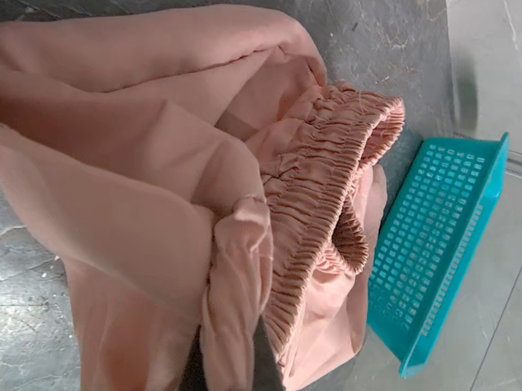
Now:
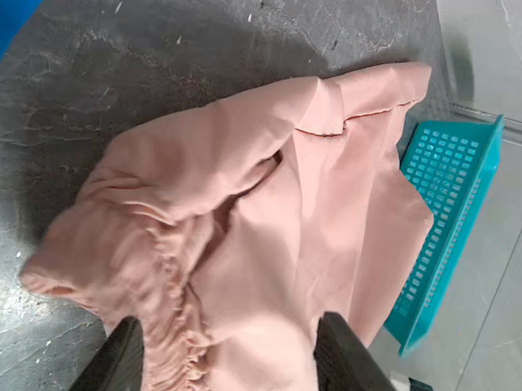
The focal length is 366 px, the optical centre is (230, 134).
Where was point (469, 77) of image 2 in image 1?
[473, 103]
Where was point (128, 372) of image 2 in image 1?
on the gripper
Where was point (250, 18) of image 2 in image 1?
out of view
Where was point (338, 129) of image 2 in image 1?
hidden
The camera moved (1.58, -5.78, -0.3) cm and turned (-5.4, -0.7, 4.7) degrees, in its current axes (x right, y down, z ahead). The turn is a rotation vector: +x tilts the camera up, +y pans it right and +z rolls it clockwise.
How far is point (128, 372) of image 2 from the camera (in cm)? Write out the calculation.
Same point in image 1: it moves with the camera, so can't triangulate
Depth by eye ≈ 7.8 cm
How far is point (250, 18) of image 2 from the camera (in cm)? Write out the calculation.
Same point in image 1: out of view, so can't triangulate
Depth by eye ≈ 23.6 cm
